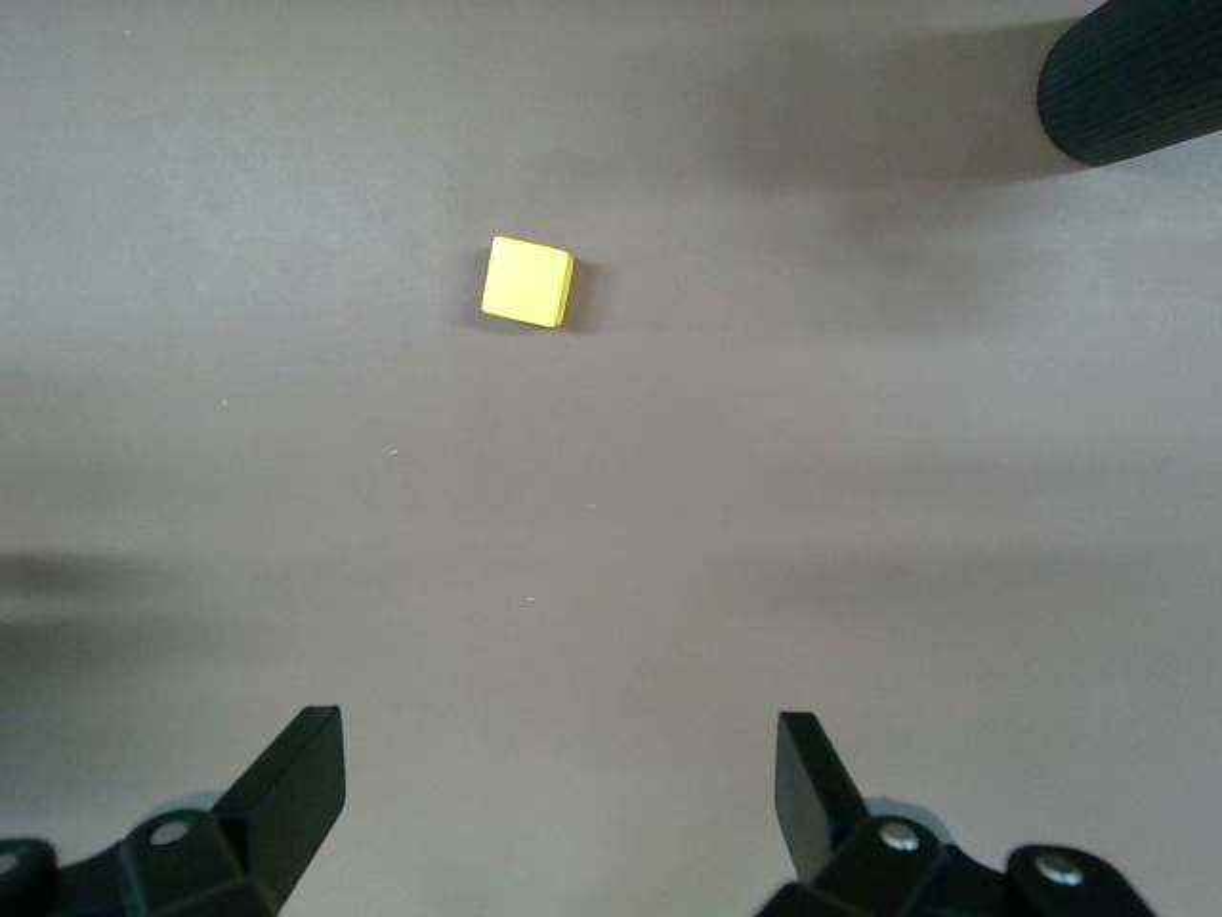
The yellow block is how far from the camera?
48.1 cm
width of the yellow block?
5.7 cm
